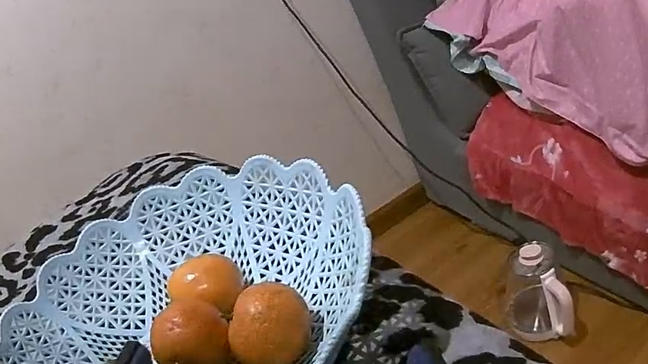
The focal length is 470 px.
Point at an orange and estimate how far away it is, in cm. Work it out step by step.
Location: (270, 328)
Endpoints: (229, 327), (310, 327)
Apparent size = 310 − 229 = 81 px
Actual size ≈ 3.5 cm
Distance = focal length × actual size ÷ apparent size = 470 × 3.5 ÷ 81 = 20.3 cm
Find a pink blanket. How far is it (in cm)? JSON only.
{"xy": [633, 1], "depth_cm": 54.5}
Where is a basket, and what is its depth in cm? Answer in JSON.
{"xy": [278, 220], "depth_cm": 26.4}
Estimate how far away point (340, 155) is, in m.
1.39
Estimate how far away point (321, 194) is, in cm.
23.4
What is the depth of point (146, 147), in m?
1.20
